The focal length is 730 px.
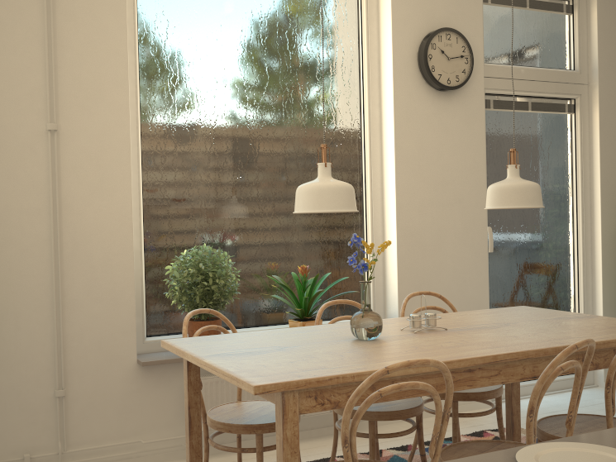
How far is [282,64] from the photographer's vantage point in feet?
13.6

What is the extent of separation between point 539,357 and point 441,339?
348mm

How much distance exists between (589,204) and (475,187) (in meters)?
1.05

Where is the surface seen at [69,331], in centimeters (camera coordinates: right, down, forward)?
(-114, 48, 344)

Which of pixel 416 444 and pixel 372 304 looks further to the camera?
pixel 372 304

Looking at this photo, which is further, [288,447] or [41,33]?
[41,33]

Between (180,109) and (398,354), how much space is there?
2074 mm

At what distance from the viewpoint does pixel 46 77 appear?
3371 mm

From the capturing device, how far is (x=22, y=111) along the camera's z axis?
3342mm

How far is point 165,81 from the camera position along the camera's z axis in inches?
151

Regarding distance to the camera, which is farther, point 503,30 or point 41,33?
point 503,30

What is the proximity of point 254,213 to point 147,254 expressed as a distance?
25.4 inches

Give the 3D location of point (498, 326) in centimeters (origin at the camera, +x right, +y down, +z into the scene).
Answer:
(75, 38, 295)

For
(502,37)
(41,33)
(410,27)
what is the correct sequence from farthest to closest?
(502,37)
(410,27)
(41,33)

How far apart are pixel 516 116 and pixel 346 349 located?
9.59ft

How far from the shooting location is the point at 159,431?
365 cm

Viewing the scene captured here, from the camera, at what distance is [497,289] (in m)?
4.81

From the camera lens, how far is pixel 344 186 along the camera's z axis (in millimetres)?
2500

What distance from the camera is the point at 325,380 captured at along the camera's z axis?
2062mm

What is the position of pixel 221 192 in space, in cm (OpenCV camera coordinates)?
(-47, -21, 399)

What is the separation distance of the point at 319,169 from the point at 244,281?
1618 millimetres

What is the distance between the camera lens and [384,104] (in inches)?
172

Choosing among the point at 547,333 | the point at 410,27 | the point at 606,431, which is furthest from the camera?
the point at 410,27
